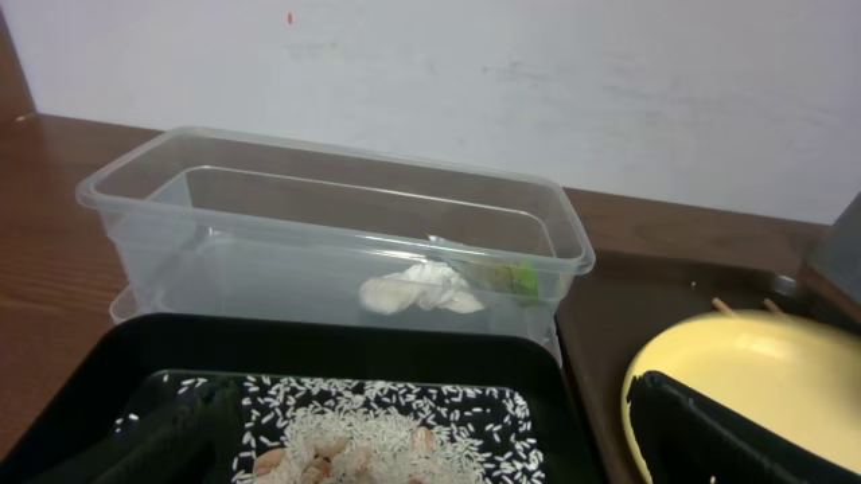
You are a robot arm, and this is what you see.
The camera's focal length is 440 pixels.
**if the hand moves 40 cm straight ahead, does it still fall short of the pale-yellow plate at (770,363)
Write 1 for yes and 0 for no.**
0

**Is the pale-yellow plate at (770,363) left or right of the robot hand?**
right

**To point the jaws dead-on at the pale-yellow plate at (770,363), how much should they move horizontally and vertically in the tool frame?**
right: 26.7 cm, down: 16.5 cm

